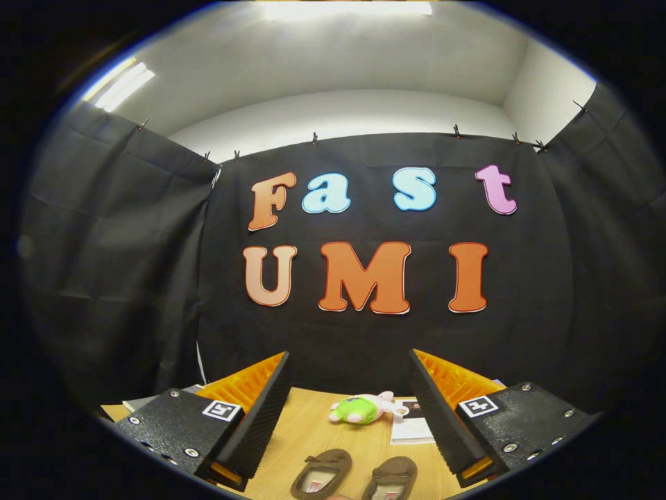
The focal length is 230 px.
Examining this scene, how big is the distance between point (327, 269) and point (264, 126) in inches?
66.58

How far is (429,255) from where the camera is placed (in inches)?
32.60

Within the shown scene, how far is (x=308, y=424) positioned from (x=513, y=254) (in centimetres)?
102.5

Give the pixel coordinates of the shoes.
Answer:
[390,473]

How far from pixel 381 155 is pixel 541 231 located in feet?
2.836

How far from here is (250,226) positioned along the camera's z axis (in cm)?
113.8

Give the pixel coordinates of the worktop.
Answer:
(309,430)

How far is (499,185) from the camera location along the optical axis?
797 millimetres

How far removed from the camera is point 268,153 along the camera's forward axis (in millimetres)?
1278

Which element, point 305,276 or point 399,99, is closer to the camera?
point 305,276

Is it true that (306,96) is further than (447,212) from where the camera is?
Yes

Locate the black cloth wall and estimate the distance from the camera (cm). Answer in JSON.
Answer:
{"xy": [378, 333], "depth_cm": 81.6}

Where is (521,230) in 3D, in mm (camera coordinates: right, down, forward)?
(793, -109, 719)

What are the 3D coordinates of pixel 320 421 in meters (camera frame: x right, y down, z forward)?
(-0.051, 0.587, 0.496)

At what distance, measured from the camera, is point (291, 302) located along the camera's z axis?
963 mm

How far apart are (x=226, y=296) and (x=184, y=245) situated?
16.06 inches

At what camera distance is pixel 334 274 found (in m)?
0.928

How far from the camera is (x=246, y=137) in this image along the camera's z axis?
5.640 ft

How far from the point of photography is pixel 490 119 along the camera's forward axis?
49.14 inches

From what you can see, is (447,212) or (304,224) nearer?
(447,212)
